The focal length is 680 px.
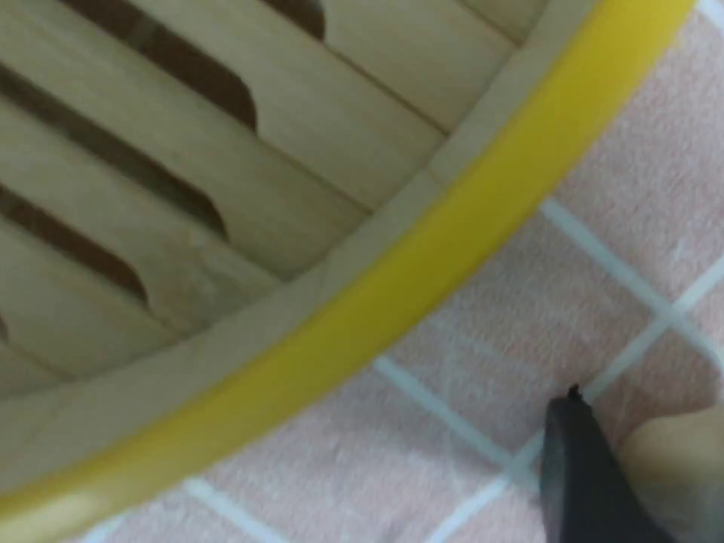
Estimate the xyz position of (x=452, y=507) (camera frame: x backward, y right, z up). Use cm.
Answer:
(-13.0, 1.7, -4.5)

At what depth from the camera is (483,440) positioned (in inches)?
5.01

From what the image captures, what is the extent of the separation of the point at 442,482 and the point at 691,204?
6.8 cm

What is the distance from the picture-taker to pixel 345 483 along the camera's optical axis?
130 millimetres

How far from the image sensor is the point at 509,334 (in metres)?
0.123

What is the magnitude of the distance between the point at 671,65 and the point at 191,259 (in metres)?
0.082

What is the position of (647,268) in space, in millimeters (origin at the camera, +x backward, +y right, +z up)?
(-119, 50, 0)

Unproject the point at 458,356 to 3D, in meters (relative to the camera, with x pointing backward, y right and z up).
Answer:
(-0.124, 0.018, -0.015)

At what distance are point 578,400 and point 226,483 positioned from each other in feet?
0.218

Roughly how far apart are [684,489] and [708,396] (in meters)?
0.031

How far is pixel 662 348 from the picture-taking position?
0.123 m

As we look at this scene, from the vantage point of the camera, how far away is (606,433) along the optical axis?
0.411 ft

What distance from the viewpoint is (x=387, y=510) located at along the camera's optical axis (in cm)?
13.1

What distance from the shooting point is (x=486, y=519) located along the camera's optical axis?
0.131m

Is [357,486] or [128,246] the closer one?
[128,246]

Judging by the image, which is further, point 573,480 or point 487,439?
point 487,439

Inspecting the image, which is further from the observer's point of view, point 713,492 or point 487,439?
point 487,439

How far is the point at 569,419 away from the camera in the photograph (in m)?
0.099

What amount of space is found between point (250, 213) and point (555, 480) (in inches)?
2.18

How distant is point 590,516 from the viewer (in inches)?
3.17
